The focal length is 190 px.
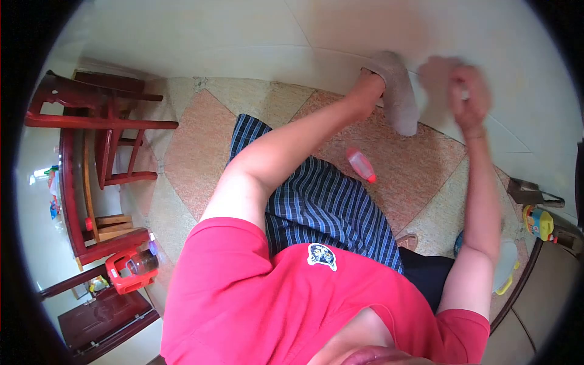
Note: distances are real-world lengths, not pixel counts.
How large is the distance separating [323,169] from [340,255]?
0.712 feet

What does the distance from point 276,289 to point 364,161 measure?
0.942 feet

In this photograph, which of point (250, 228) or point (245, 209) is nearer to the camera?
point (250, 228)

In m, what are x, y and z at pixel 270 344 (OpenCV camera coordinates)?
(-0.025, 0.117, 0.098)

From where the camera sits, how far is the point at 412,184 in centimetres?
56.5

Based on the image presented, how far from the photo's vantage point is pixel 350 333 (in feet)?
0.496

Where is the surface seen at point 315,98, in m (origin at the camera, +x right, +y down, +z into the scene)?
(0.040, -0.312, 0.626)

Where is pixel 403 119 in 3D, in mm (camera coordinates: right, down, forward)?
(195, -127, 315)

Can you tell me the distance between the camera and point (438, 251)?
1.825 ft

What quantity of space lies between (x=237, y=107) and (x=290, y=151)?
1.949 ft

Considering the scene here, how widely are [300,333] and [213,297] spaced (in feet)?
0.271

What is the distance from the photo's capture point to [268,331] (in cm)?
10.6

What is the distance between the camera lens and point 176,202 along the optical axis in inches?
36.18

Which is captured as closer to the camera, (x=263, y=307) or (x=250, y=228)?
(x=263, y=307)

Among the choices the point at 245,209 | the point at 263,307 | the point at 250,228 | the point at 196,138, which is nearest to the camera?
the point at 263,307

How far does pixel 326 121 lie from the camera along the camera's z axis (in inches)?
10.57

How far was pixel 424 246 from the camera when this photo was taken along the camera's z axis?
57.2 cm

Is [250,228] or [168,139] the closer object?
[250,228]

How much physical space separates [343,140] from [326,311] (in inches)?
21.65

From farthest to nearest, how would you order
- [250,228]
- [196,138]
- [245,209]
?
1. [196,138]
2. [245,209]
3. [250,228]

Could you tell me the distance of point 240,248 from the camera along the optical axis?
0.156 m

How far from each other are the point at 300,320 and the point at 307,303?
21 mm

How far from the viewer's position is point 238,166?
0.262m
